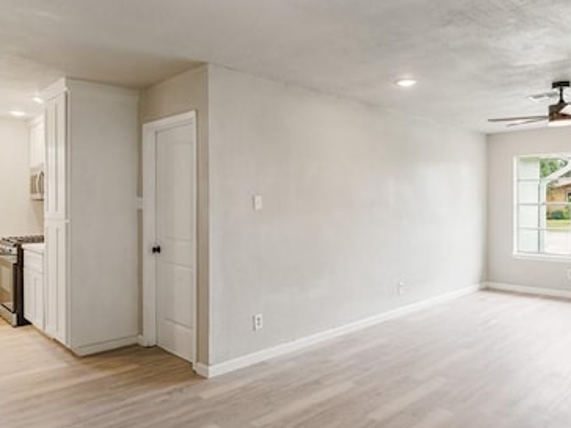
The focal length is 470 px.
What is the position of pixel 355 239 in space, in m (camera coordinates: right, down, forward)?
(0.79, 0.28, 5.16)

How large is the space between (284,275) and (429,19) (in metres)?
2.53

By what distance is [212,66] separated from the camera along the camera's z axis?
12.8 ft

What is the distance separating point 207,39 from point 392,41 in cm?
130

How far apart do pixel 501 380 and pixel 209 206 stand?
9.01ft

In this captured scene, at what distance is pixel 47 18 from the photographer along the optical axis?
2.96 meters

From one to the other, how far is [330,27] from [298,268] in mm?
2314

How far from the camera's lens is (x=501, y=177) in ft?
24.3

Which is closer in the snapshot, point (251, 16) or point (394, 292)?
point (251, 16)

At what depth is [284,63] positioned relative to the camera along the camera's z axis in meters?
3.84

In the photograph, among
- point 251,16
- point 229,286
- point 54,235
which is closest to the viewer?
point 251,16

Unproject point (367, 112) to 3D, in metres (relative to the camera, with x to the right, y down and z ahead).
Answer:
(0.96, -1.17, 5.36)

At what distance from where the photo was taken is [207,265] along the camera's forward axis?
12.8 ft

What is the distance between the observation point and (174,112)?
14.2ft

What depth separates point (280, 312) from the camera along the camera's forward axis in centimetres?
438

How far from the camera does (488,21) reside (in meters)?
2.87

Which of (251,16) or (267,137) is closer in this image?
(251,16)

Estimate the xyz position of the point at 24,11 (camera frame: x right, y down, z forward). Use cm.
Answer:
(-153, -119, 287)

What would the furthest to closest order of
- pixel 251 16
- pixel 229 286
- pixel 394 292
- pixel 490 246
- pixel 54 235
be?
pixel 490 246, pixel 394 292, pixel 54 235, pixel 229 286, pixel 251 16

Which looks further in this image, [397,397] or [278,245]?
[278,245]

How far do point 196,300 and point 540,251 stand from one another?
5681 mm

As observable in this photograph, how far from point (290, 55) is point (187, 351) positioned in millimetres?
2757

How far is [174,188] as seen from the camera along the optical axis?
4.57m
